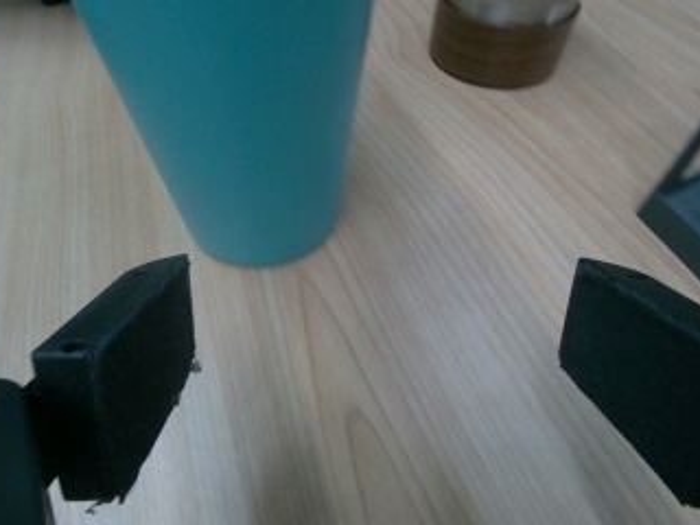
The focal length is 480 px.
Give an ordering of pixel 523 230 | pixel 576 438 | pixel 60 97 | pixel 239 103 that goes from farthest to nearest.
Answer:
pixel 60 97 > pixel 523 230 > pixel 576 438 > pixel 239 103

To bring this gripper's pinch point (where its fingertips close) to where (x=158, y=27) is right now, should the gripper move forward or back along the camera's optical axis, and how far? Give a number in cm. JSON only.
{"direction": "back", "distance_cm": 1.8}

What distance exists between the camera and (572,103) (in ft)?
0.778

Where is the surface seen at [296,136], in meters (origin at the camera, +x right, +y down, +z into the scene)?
(-0.014, -0.034, 0.127)

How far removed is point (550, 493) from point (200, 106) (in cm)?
13.3

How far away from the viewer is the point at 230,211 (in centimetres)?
14.5

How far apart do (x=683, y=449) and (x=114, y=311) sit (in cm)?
8.5

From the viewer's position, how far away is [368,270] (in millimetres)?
170

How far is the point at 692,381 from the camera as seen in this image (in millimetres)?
68

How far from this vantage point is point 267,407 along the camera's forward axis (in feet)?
0.451

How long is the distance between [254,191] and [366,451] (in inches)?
3.16

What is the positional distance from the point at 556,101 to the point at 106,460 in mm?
245

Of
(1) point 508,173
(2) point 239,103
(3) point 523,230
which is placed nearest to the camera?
(2) point 239,103

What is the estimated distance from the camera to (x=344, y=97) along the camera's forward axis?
5.17 inches

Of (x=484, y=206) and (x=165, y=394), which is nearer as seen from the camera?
(x=165, y=394)

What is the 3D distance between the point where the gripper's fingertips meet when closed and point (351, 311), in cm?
4.7

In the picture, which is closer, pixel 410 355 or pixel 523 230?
pixel 410 355

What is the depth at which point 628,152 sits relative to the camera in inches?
8.49

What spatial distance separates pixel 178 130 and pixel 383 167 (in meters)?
0.103

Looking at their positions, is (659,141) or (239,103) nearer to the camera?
(239,103)

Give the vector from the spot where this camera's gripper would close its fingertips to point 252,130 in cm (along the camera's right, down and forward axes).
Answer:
(-2.9, -4.2, 0.7)

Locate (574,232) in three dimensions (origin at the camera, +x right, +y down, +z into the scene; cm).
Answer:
(8.5, -1.1, 18.4)

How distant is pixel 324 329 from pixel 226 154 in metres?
0.063

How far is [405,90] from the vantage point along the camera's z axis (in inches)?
9.48

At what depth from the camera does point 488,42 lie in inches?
8.93

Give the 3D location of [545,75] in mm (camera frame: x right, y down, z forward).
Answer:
(99, -95, 246)

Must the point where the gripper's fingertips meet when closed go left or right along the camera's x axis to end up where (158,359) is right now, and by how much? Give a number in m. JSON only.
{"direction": "left", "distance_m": 0.035}
